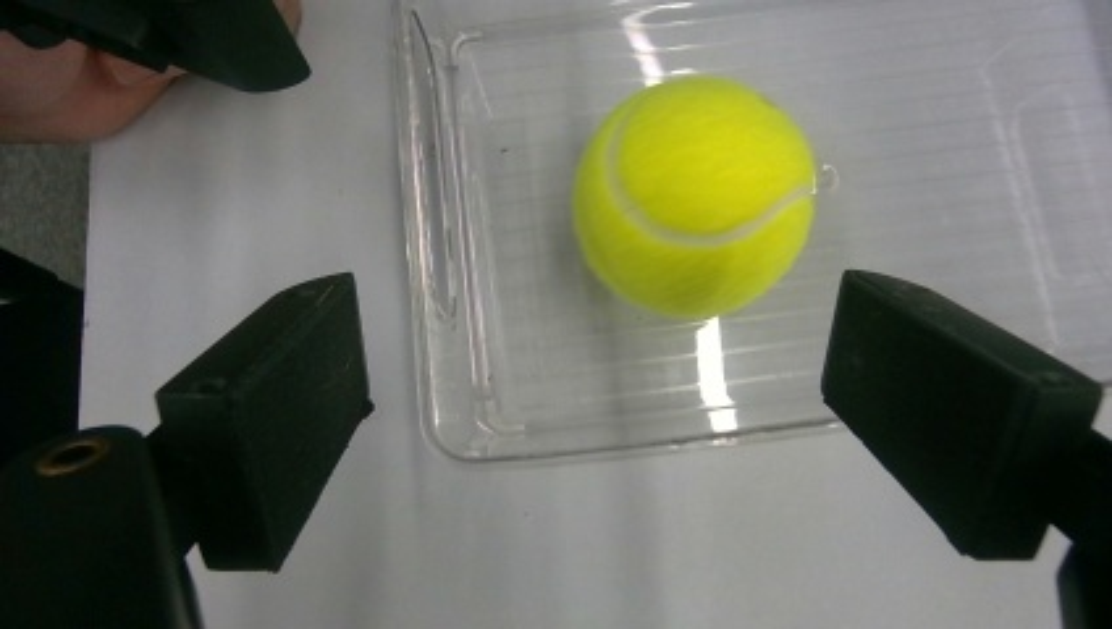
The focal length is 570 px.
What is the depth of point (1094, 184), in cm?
19.8
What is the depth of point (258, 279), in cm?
20.6
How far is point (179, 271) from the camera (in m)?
0.21
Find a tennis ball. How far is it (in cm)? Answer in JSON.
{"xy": [693, 200], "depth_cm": 13.7}
